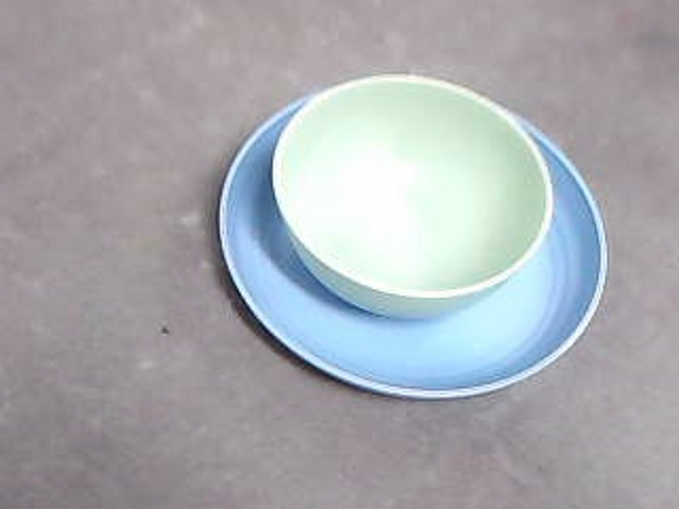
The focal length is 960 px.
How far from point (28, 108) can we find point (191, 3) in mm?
126

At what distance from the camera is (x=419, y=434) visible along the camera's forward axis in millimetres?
448

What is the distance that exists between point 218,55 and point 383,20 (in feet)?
0.357

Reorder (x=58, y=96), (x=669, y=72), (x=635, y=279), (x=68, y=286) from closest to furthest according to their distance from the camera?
(x=68, y=286) < (x=635, y=279) < (x=58, y=96) < (x=669, y=72)

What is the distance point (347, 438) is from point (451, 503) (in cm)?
5.7

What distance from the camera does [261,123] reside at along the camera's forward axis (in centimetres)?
55.6

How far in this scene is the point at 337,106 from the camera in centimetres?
49.6

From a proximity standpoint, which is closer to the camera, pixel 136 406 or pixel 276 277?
pixel 136 406

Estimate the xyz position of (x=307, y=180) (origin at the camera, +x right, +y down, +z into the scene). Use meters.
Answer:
(-0.016, -0.038, 0.498)

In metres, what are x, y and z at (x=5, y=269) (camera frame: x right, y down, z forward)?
(-0.163, 0.008, 0.481)

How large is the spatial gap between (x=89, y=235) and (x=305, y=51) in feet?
0.600

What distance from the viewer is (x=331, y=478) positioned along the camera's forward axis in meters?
0.430

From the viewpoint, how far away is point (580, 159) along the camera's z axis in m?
0.566

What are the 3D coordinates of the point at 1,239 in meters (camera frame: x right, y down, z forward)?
(-0.168, -0.007, 0.491)

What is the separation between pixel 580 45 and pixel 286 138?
0.249 meters

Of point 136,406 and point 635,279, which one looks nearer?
point 136,406

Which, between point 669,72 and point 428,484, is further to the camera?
point 669,72

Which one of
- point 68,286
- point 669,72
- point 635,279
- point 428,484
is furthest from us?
point 669,72

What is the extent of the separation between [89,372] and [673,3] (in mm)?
458

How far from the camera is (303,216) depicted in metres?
0.495

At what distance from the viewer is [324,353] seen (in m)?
0.457

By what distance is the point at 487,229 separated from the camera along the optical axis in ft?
1.629

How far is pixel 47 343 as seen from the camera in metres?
0.458
